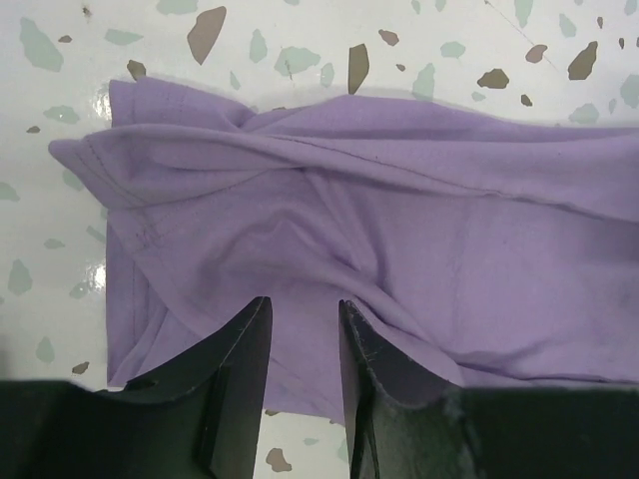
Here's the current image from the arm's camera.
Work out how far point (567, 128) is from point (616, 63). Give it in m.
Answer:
The distance is about 0.048 m.
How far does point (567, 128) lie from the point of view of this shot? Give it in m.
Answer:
It's roughly 0.226 m from the lens.
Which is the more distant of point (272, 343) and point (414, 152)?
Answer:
Point (272, 343) is deeper.
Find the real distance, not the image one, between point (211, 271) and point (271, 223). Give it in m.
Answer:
Straight line: 0.039 m.
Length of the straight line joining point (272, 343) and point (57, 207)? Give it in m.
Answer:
Straight line: 0.123 m.
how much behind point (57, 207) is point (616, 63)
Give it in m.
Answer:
Just about 0.047 m.
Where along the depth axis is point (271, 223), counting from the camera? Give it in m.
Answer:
I'd say 0.186 m.
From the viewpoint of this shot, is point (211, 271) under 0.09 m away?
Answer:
no
